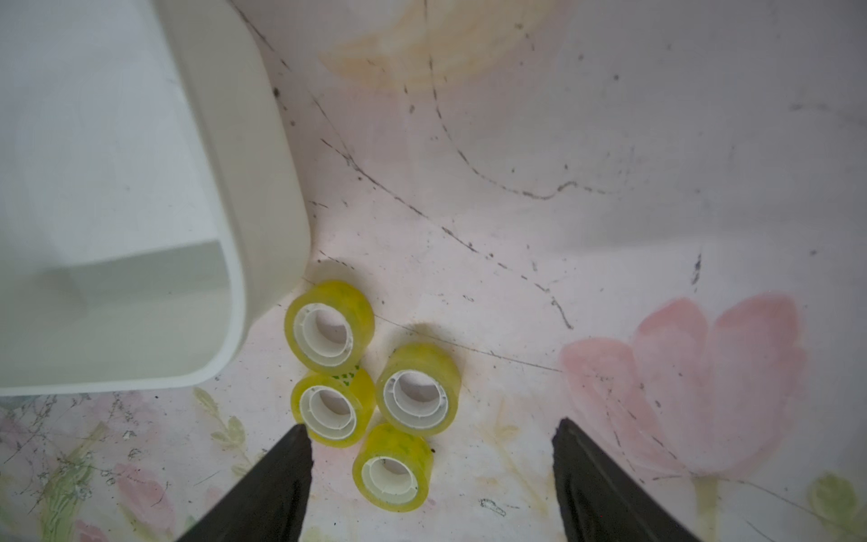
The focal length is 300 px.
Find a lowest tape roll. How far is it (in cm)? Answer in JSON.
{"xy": [386, 477], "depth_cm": 20.0}
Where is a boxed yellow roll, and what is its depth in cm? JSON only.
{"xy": [332, 301], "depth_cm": 15.7}
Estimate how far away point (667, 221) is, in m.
0.131
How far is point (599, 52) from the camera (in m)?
0.120
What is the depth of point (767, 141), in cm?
11.7
